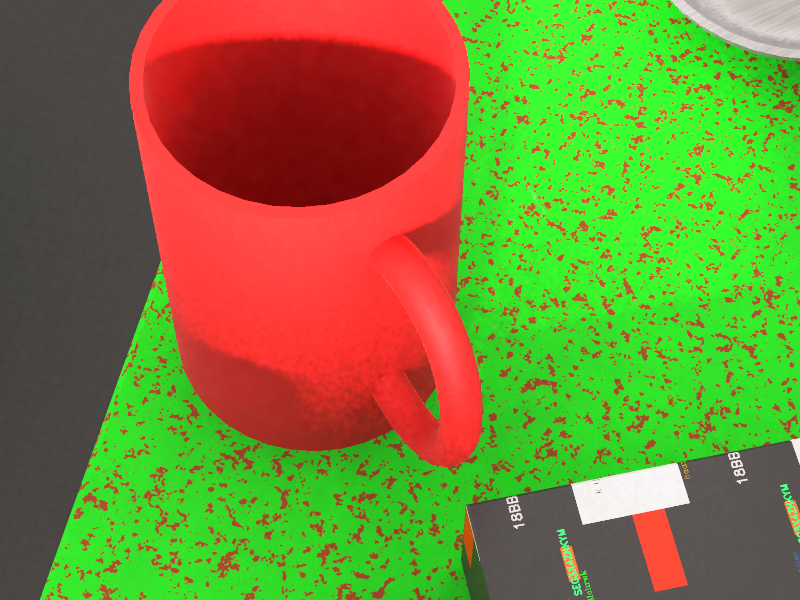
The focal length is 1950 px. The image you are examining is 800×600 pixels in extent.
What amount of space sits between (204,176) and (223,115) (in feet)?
0.067

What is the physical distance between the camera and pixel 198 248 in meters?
0.437

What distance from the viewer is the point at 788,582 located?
455 millimetres

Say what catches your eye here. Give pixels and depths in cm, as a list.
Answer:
- mug (322, 275): 43.3 cm

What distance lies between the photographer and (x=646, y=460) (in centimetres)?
51.0

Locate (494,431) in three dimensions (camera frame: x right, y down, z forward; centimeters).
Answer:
(2.5, 3.5, 51.4)

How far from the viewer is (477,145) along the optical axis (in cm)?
55.9

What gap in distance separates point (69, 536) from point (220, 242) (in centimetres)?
11.1

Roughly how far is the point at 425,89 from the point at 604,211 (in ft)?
0.324

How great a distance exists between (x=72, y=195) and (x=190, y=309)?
1.141 meters

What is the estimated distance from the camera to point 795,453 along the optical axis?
471 millimetres

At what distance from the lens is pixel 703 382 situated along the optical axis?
0.522 m

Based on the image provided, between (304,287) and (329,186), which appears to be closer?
(304,287)

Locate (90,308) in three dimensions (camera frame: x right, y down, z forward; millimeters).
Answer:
(-244, 7, 1535)

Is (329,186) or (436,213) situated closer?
(436,213)

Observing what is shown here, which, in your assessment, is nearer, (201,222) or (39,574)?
(201,222)

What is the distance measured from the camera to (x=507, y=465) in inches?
20.05

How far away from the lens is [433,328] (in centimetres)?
42.1
